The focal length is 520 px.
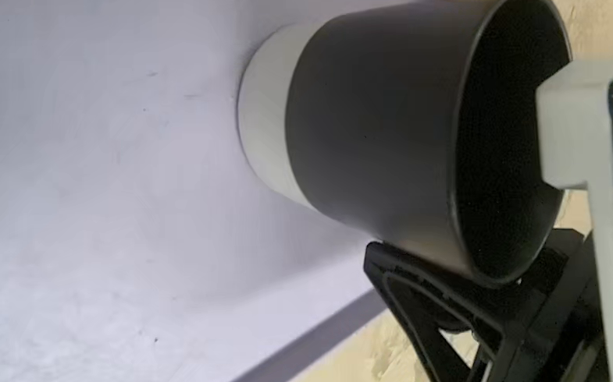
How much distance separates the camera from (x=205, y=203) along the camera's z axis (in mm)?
208

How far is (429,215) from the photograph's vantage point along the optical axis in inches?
5.76

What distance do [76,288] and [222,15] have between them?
0.094 metres

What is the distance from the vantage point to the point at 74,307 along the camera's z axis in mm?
186

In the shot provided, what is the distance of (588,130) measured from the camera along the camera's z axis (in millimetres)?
115

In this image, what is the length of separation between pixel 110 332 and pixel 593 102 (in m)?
0.163

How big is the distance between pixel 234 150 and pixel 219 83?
0.078 feet

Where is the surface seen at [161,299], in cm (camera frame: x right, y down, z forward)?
(-4.6, 3.5, 20.4)

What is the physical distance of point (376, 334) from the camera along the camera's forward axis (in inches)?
11.37

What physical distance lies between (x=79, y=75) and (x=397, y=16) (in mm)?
94

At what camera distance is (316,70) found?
178mm

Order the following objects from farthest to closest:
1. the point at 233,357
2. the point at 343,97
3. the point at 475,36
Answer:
the point at 233,357
the point at 343,97
the point at 475,36

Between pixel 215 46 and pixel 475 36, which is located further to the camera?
pixel 215 46

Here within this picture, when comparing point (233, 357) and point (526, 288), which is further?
point (233, 357)

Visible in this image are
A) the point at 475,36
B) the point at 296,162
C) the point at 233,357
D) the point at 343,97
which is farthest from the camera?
the point at 233,357

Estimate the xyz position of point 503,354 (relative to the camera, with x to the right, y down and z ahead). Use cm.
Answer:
(6.1, 4.8, 15.6)

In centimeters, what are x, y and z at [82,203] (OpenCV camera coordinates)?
(-6.3, 0.3, 18.3)

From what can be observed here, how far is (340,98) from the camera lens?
16.5cm

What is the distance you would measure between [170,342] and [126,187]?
5.6 centimetres

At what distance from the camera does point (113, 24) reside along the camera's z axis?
17.9 centimetres

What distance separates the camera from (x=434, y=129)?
0.135m

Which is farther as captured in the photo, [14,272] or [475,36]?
[14,272]

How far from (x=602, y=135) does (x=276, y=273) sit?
0.497ft
